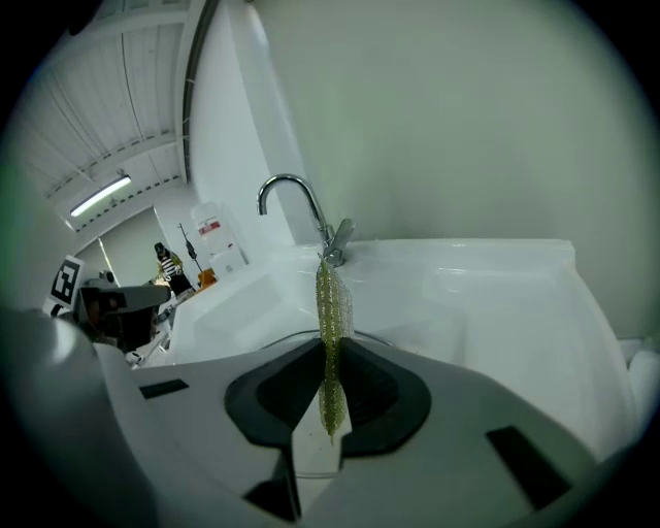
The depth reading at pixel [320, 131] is 466 mm.
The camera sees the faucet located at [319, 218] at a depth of 372 mm.
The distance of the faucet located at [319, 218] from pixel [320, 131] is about 379 mm.
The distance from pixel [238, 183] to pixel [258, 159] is 340 mm.
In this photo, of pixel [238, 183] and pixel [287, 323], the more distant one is pixel [238, 183].
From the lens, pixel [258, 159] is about 526 mm away.
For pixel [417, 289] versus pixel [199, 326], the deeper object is pixel [199, 326].
